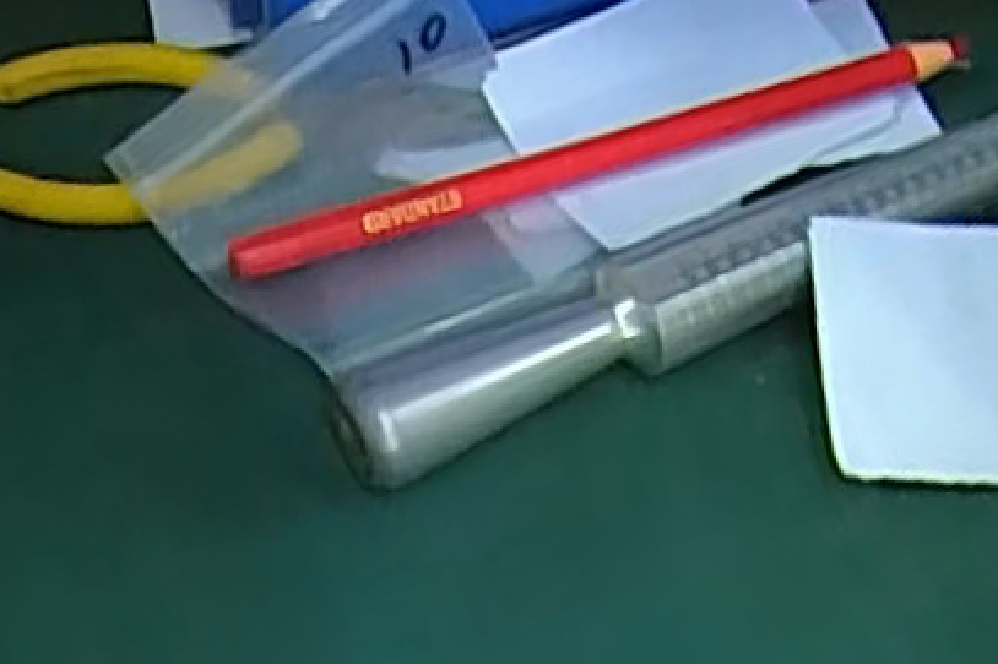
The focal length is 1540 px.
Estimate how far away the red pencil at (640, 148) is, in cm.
32.2
